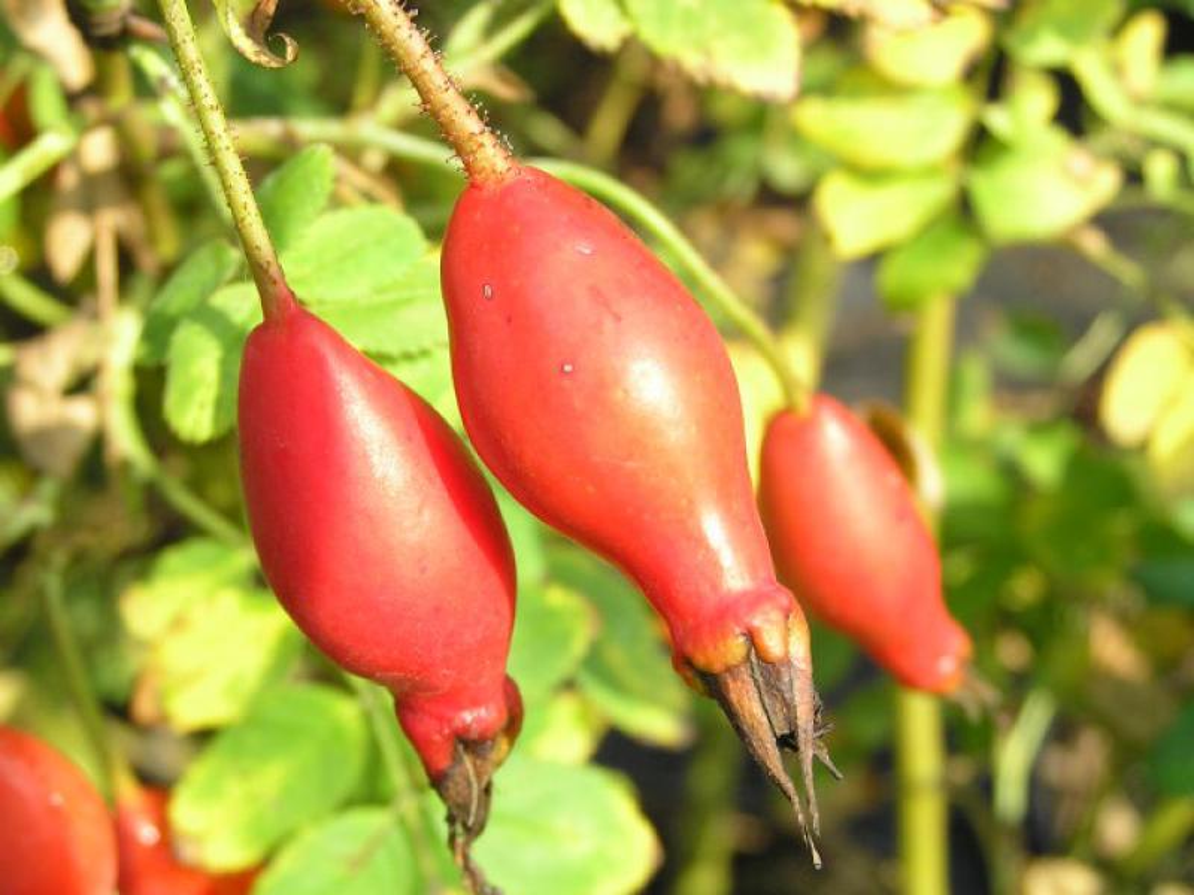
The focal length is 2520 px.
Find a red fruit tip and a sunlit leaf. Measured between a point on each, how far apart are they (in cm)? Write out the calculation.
Red fruit tip: at (778, 722), depth ≈ 12.1 cm
Sunlit leaf: at (269, 776), depth ≈ 16.7 cm
Offset across the image ≈ 3.2 cm
Depth offset = 16.7 - 12.1 = 4.6 cm
Total distance = √(offset across the image² + depth offset²) = √(3.2² + 4.6²) = 5.6 cm
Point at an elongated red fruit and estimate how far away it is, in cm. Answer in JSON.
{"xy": [626, 437], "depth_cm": 12.0}
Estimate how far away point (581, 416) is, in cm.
12.0
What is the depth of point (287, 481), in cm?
12.3
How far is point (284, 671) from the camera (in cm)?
17.3
